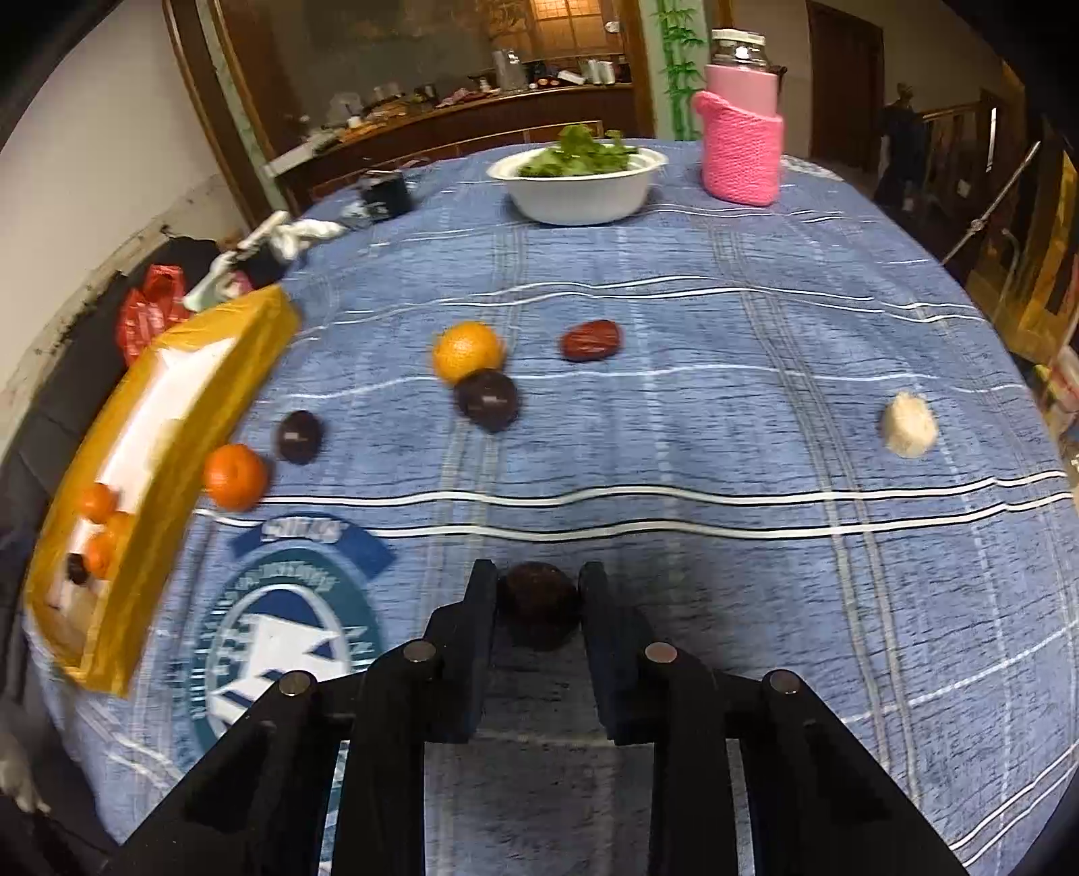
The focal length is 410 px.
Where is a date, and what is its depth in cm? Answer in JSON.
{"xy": [591, 341], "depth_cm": 18.6}
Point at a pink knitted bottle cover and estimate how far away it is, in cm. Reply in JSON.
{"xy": [740, 152], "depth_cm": 25.2}
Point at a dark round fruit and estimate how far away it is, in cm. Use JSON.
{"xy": [541, 600], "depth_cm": 11.2}
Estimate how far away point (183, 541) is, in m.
0.169
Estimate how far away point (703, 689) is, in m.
0.064
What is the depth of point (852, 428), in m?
0.144
